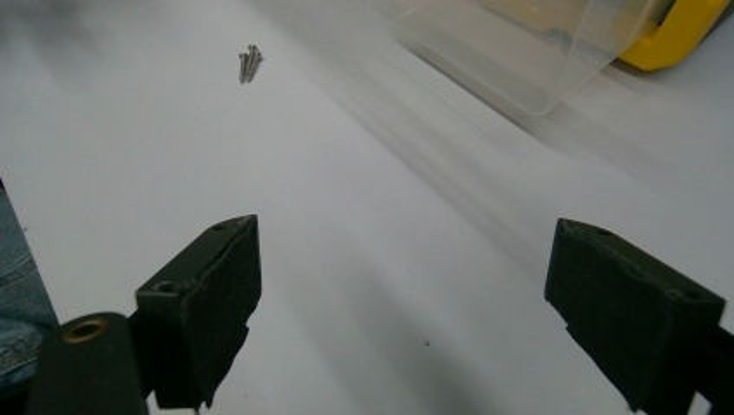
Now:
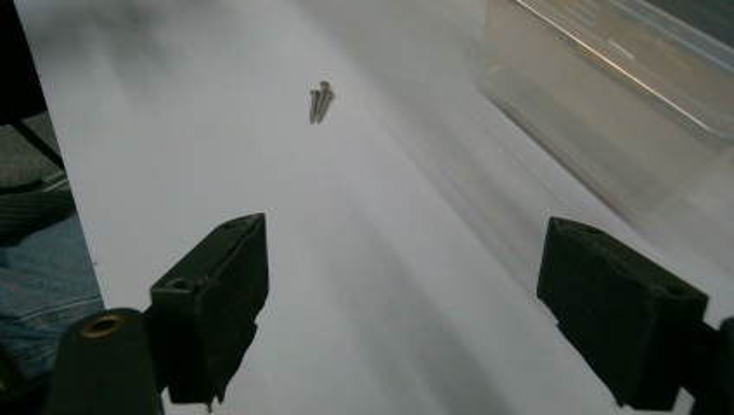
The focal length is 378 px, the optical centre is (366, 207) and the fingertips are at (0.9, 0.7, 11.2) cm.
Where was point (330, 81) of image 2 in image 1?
[257, 45]
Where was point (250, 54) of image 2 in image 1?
[178, 30]
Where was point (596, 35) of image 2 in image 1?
out of view
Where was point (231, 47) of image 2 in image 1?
[159, 25]
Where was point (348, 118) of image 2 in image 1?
[278, 76]
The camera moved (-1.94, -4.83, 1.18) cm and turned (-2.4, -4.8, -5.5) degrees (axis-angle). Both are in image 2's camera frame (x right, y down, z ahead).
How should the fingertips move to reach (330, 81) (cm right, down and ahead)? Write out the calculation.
Match in image 1: (257, 45)
Lens distortion: small
Without the rotation = (257, 45) rotated by (2.4, 4.8, 5.5) degrees = (305, 21)
Disparity in y = 21 - 81 = -60 px
Pixels from centre = 21 - 207 = -186 px
Depth = (focal length · move down - pixels from centre · move ahead) / disparity = (378 · (-4.83) - (-186) · 1.18) / (-60) = (-1825.74 - (-219.48)) / (-60) = -1606.26 / (-60) = 26.8 cm
Right of the camera = (x - centre x) · depth / focal length = (330 - 366) · 26.8 / 378 = -2.6 cm
Down from the camera = (y - centre y) · depth / focal length = (81 - 207) · 26.8 / 378 = -8.9 cm
Offset = (right, down, depth) - fingertips = (-2.6, -8.9, 26.8) - (0.9, 0.7, 11.2) = (-3.5, -9.6, 15.6) cm
Would closing now pinch that exact spot? no
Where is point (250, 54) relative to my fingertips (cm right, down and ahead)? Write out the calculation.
Match in image 1: (178, 30)
Lens distortion: small
Without the rotation = (178, 30) rotated by (2.4, 4.8, 5.5) degrees = (230, 1)
Disparity in y = 1 - 54 = -53 px
Pixels from centre = 1 - 207 = -206 px
Depth = (focal length · move down - pixels from centre · move ahead) / disparity = (378 · (-4.83) - (-206) · 1.18) / (-53) = (-1825.74 - (-243.08)) / (-53) = -1582.66 / (-53) = 29.9 cm
Right of the camera = (x - centre x) · depth / focal length = (250 - 366) · 29.9 / 378 = -9.2 cm
Down from the camera = (y - centre y) · depth / focal length = (54 - 207) · 29.9 / 378 = -12.1 cm
Offset = (right, down, depth) - fingertips = (-9.2, -12.1, 29.9) - (0.9, 0.7, 11.2) = (-10.1, -12.8, 18.7) cm
Would closing now pinch that exact spot? no
